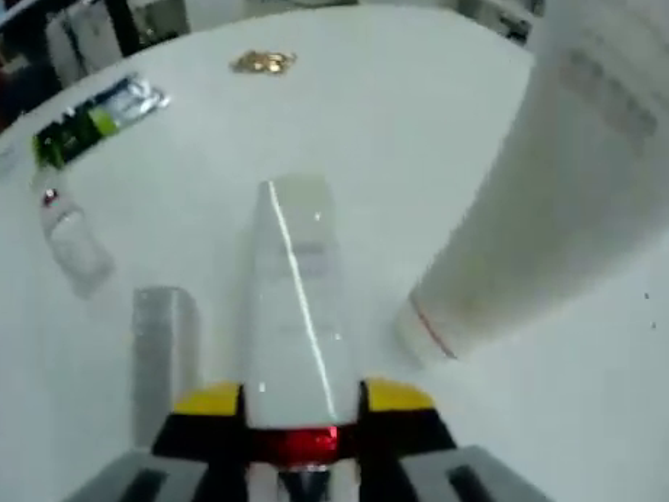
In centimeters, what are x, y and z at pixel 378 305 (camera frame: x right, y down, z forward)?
(2.4, 3.0, 16.4)

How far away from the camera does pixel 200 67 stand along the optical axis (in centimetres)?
28.8

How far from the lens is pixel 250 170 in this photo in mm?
203

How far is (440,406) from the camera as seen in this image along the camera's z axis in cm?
13.8

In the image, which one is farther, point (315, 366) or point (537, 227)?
point (315, 366)

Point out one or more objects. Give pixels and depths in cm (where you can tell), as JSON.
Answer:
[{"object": "green sachet", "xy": [92, 122], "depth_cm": 22.1}, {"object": "tall white tube", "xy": [563, 166]}, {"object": "long white bottle", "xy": [295, 289], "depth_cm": 11.9}, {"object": "white table", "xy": [215, 151], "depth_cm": 21.1}, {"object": "small silvery bottle", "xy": [164, 347], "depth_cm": 11.2}, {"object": "red cap", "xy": [51, 196], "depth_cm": 13.9}]

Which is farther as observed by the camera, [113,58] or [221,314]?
[113,58]

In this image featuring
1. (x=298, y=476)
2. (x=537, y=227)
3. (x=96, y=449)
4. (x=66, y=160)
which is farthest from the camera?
(x=66, y=160)

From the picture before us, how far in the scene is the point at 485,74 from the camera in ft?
1.199

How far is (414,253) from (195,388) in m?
0.145

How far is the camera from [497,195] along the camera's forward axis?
2.67 inches

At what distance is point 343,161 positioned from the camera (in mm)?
217

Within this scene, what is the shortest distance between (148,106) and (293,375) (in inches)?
11.50

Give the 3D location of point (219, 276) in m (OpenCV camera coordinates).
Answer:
(-0.064, 0.014, 0.161)

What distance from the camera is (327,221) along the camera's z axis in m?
0.140

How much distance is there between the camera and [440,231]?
0.195m

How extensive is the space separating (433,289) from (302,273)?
0.173 ft

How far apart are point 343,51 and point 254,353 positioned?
0.377 m
